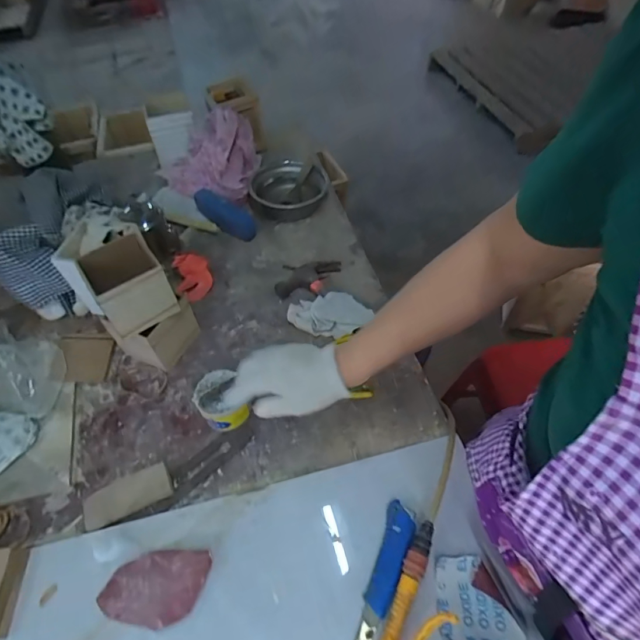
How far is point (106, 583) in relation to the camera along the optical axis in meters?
0.489

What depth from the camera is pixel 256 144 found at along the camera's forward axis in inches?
40.22

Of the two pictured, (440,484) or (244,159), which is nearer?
(440,484)

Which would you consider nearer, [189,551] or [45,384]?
[189,551]

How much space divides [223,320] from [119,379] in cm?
20.8

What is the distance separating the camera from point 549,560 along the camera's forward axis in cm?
26.4

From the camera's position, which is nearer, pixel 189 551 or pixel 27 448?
pixel 189 551

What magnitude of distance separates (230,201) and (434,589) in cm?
78.5

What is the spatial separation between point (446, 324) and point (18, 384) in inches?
26.30

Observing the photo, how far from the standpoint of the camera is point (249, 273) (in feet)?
2.680

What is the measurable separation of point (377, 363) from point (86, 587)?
1.509 ft

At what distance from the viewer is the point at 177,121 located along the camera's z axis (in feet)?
3.042

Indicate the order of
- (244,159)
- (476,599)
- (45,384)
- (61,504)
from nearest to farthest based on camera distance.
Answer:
(476,599) → (61,504) → (45,384) → (244,159)

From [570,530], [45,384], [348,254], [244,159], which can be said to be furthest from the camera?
[244,159]

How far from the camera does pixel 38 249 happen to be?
679mm

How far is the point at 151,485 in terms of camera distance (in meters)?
0.562

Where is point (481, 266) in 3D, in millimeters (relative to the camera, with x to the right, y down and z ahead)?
(163, -53, 426)

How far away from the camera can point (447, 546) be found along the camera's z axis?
508 mm

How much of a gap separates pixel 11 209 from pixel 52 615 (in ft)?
3.107

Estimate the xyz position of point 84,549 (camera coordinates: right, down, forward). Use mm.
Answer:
(-309, 300, 511)

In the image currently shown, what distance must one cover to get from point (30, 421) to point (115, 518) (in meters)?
0.223

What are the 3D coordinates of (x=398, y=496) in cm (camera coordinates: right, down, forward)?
(10.5, 23.7, 54.5)

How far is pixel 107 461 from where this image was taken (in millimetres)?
600
